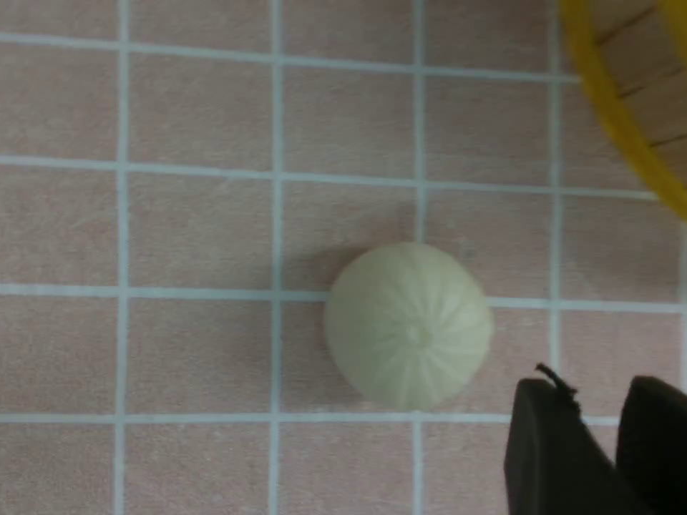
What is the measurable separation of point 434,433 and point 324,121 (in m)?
0.110

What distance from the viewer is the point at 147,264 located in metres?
0.206

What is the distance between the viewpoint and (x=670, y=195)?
0.219 m

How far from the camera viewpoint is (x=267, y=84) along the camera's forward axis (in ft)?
0.698

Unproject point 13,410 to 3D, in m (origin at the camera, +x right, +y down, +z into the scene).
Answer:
(-0.102, 0.048, 0.200)

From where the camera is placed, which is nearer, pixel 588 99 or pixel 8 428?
pixel 8 428

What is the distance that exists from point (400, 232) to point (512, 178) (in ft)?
0.142

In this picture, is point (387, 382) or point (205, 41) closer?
point (387, 382)

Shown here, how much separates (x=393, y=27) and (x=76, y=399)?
15.9cm

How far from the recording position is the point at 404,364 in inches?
7.40

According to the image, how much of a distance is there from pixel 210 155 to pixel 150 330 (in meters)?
0.059

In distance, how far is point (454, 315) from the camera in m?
0.191

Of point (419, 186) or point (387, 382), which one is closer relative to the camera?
point (387, 382)

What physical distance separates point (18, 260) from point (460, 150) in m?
0.147

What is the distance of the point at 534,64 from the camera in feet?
0.737

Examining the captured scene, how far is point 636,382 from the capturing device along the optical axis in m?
0.114

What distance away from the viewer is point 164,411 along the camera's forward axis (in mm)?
206

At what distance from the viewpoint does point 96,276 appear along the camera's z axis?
20.4 cm

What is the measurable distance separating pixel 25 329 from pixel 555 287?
0.173 metres

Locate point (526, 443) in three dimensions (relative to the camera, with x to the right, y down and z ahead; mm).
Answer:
(28, 29, 101)

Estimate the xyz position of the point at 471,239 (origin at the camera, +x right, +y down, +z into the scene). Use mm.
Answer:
(43, -6, 220)
